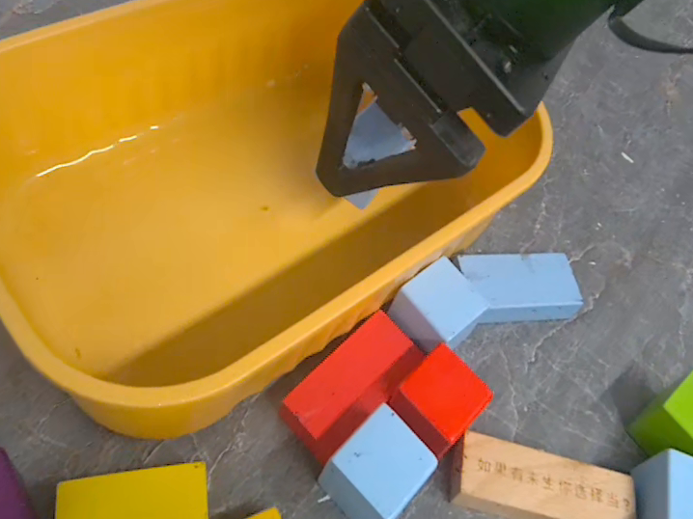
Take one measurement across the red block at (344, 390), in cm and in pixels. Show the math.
Actual size ≈ 6.1 cm
Edge pixels: (298, 437), (403, 333)
Apparent size = √((403 - 298)² + (437 - 333)²) = 148 px
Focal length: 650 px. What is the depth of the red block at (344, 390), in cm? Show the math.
Depth = focal length · actual size / apparent size = 650 · 6.1 / 148 = 26.8 cm
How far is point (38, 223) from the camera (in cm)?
28.5
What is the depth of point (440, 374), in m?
0.261
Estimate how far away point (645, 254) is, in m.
0.365
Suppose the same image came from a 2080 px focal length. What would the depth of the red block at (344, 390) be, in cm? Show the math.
Depth = focal length · actual size / apparent size = 2080 · 6.1 / 148 = 85.7 cm
